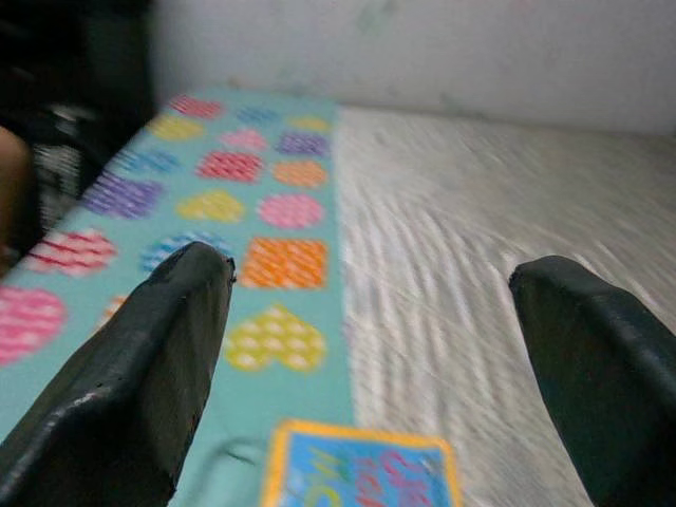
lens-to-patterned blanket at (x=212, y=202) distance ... 817 millimetres
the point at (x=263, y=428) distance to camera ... 437 millimetres
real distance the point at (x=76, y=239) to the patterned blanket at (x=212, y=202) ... 237 millimetres
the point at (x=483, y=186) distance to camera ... 1007 millimetres
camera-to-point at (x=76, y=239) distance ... 675 millimetres
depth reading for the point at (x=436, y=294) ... 658 millimetres
